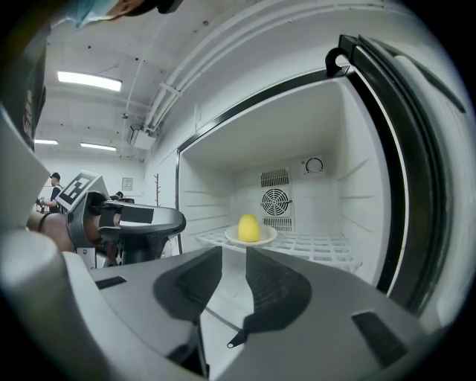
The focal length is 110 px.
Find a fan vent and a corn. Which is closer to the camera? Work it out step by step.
Fan vent: pixel (275, 200), depth ~ 32.4 cm
Corn: pixel (249, 228), depth ~ 21.0 cm
Comparison: 21.0 < 32.4
Closer to the camera: corn
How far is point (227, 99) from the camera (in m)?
1.094
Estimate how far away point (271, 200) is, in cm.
33.1
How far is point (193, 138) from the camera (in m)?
0.247
